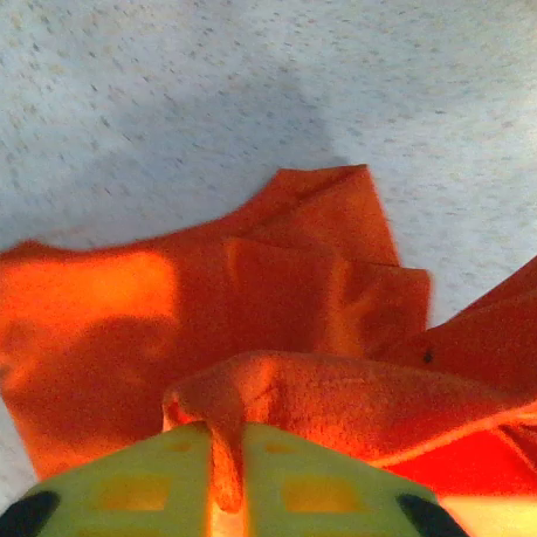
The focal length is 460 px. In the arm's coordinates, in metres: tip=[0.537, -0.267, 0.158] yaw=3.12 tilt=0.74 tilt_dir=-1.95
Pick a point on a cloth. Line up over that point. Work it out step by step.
Cloth: at (279, 315)
Spot straight below the gripper: (143, 408)
Offset right in the image: about 0.068 m
Offset up in the image: about 0.046 m
Image right, in the arm's axes = (cos(yaw), sin(yaw)) = (cos(3.12), sin(3.12)) = (-1.000, 0.022)
Image up, in the arm's axes = (-sin(yaw), cos(yaw)) = (-0.022, -1.000)
Move = offset right * image right + offset up * image up = 0.068 * (-1.000, 0.022) + 0.046 * (-0.022, -1.000) = (-0.069, -0.045) m
Target = tip + move = (0.537, -0.267) + (-0.069, -0.045) = (0.468, -0.312) m
Length of the move = sqrt((-0.069)^2 + (-0.045)^2) = 0.082 m
Already lined up (within 0.02 m)? 0.082 >= 0.02, so no
